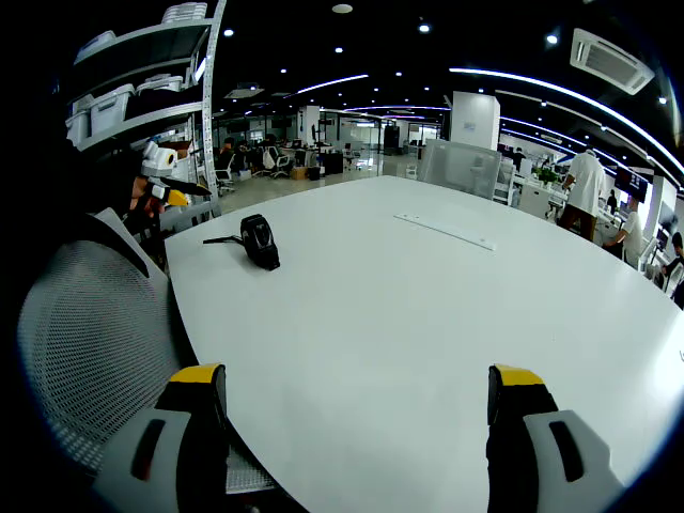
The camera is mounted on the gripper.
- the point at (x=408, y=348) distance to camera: 25.4 centimetres
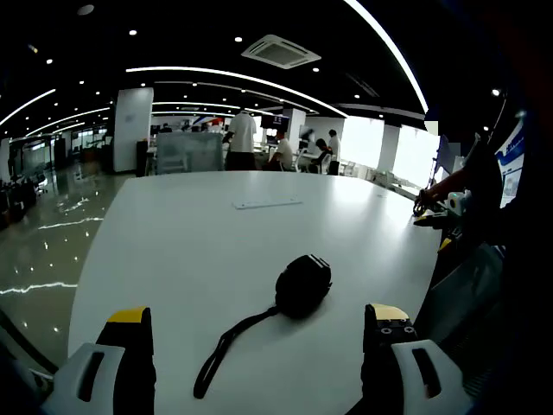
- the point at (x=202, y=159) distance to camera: 112.3 centimetres
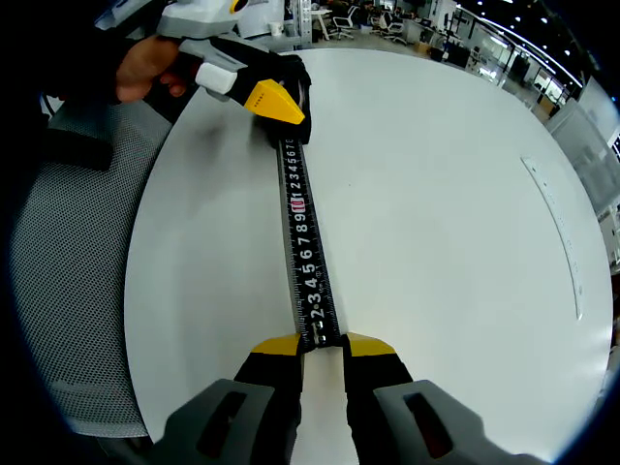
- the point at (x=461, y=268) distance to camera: 14.0 centimetres
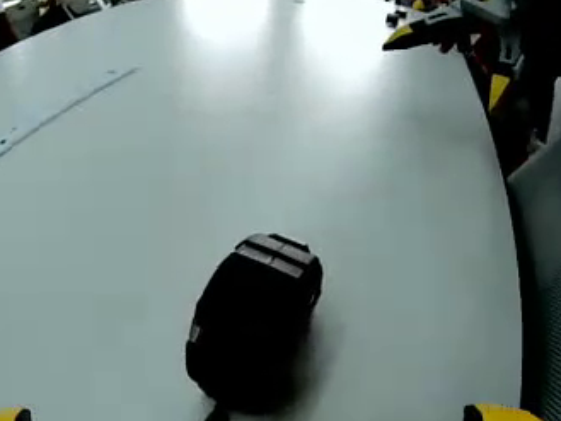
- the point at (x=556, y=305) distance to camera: 24.5 centimetres
